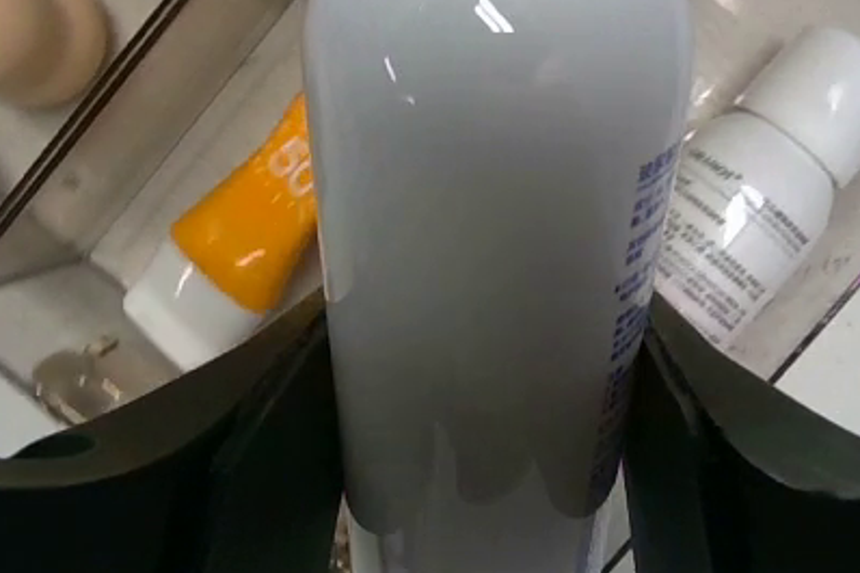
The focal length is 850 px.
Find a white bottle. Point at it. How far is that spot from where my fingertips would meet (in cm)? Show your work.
Where the fingertips would meet: at (489, 295), depth ≈ 14.9 cm
White bottle: at (763, 171), depth ≈ 20.9 cm
Ahead = object depth - fingertip depth = 20.9 - 14.9 = 6.0 cm
Right of the fingertips ≈ 6.5 cm
Down from the fingertips ≈ -2.4 cm
Straight-line distance = √(ahead² + right² + down²) = √(6.0² + 6.5² + (-2.4)²) = 9.2 cm
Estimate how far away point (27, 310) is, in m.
0.211
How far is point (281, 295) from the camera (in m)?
0.232
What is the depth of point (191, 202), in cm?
24.4
